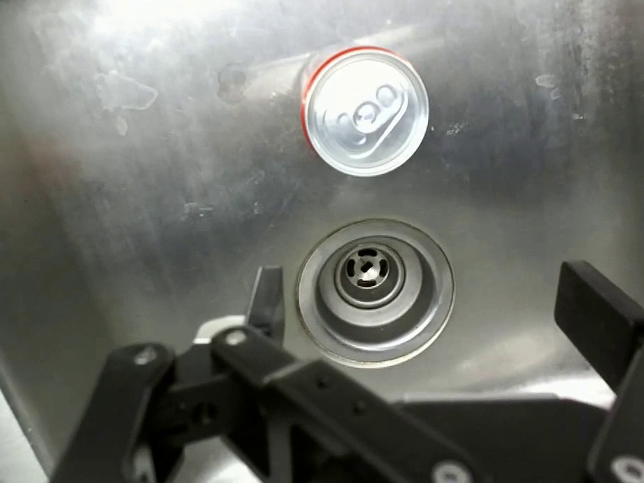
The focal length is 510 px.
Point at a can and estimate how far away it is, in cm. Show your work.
Position in the image: (364, 96)
Endpoints: (364, 46), (364, 176)
Size in pixels = 176 - 46 = 130 px
Real size ≈ 5.6 cm
Depth = focal length * real size / size in pixels = 510 * 5.6 / 130 = 22.0 cm
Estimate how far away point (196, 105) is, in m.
0.317
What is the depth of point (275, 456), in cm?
9.7
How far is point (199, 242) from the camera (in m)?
0.347
